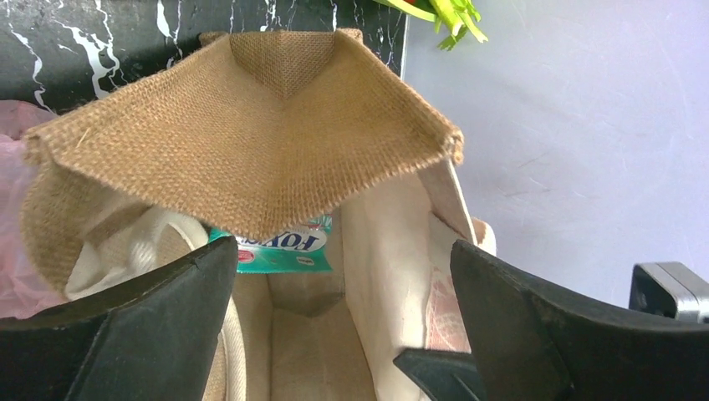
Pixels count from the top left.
Is it the teal snack packet or the pink bag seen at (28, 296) that's closer to the gripper fingers?
the pink bag

